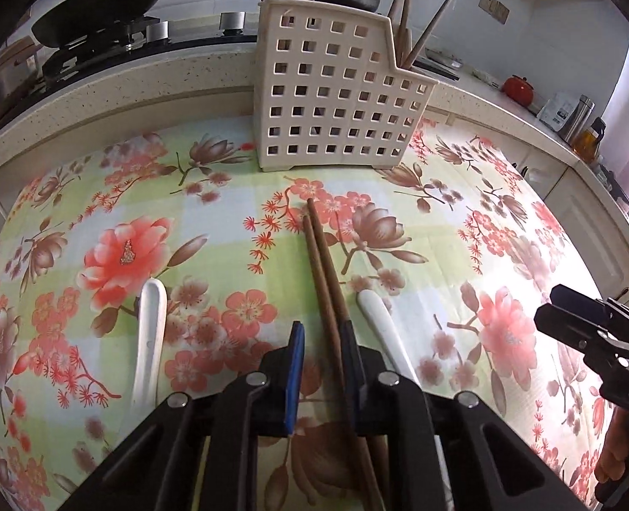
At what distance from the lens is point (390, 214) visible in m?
0.21

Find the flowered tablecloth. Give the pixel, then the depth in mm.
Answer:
(112, 198), 177 mm

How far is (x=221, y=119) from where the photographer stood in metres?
0.25

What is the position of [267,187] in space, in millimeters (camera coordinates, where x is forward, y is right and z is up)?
(206, -39, 56)

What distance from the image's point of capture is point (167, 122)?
226mm

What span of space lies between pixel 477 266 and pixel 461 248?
2.1 centimetres

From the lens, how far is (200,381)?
11.3 centimetres

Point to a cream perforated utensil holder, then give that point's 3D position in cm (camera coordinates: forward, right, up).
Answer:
(336, 98), at (17.2, 1.6, 12.0)

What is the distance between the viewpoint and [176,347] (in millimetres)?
122

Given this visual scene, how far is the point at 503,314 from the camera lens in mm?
165

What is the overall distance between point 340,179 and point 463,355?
0.17 metres

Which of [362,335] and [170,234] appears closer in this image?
[362,335]

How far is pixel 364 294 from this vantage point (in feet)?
0.51

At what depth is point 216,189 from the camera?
19.7cm

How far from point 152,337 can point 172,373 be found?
22 millimetres

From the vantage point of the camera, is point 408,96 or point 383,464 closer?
point 383,464

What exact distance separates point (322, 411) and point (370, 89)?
0.22 meters

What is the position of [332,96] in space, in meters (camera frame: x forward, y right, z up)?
(0.170, 0.013, 0.120)

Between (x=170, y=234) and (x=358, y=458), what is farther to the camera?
(x=170, y=234)

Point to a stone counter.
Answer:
[112,93]
